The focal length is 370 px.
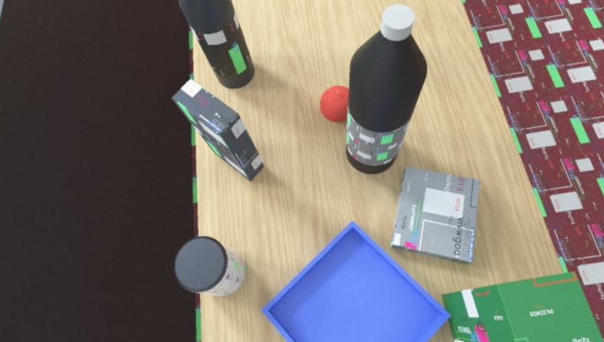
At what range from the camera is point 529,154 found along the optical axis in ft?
5.020

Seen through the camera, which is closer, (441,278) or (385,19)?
(385,19)

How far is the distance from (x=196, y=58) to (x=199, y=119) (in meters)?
0.323

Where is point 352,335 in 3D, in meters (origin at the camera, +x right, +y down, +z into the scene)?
(0.073, 0.240, 0.538)

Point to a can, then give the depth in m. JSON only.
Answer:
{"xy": [208, 267], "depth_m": 0.486}

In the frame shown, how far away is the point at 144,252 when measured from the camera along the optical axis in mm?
1100

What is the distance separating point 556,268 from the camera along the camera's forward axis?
1.799ft

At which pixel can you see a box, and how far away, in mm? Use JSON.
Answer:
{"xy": [436, 215], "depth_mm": 566}

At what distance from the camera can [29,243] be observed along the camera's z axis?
0.682 metres

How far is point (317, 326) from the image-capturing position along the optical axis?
547mm

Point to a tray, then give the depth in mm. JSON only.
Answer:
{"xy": [355, 309], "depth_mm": 551}

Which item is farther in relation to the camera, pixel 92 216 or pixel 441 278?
pixel 92 216

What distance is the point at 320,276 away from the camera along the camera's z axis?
57.2 centimetres

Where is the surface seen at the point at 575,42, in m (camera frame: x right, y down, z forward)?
(1.249, -0.586, 1.700)

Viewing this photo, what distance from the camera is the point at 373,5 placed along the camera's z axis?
29.82 inches

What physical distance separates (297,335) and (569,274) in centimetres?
35.6

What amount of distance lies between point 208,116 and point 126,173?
707mm

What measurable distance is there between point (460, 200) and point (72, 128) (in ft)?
2.756

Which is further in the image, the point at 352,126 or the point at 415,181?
the point at 415,181

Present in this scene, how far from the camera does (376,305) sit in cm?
55.0
